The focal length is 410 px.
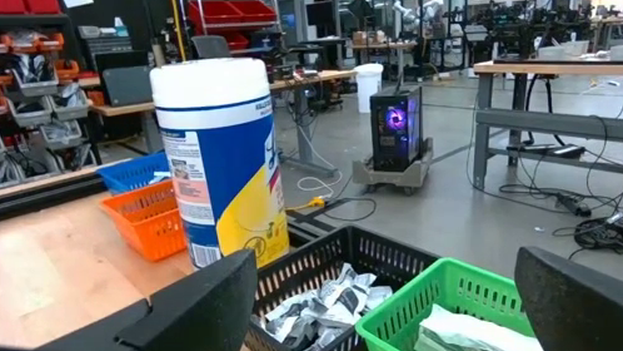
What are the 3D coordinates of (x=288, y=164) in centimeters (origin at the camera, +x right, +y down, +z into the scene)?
(-17.9, -8.3, 331.6)

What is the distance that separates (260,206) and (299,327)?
12.6cm

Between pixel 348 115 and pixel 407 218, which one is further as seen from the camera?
pixel 348 115

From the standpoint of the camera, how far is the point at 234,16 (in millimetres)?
4256

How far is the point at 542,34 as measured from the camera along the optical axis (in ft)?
7.647

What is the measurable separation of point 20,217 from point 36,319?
1.093ft

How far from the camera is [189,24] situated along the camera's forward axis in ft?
13.405

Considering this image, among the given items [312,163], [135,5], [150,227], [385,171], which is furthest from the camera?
[135,5]

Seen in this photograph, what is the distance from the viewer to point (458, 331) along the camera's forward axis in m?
0.250

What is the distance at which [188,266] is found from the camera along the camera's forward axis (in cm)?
45.1

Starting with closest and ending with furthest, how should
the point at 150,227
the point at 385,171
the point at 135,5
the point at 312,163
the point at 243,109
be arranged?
1. the point at 243,109
2. the point at 150,227
3. the point at 385,171
4. the point at 312,163
5. the point at 135,5

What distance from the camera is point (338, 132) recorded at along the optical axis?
388.3 centimetres

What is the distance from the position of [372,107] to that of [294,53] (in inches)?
80.82

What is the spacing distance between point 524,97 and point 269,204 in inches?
103.43

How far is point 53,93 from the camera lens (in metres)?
1.846

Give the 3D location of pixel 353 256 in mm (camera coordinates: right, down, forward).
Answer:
(42, 79, 393)

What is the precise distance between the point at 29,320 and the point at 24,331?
0.058ft

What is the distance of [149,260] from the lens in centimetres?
47.5

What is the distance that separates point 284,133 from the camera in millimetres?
3583

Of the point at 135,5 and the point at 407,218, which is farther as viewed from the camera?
the point at 135,5

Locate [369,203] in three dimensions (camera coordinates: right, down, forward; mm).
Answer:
(374, 180, 2551)

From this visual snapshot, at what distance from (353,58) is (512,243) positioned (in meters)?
3.281

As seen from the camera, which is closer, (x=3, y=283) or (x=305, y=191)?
(x=3, y=283)
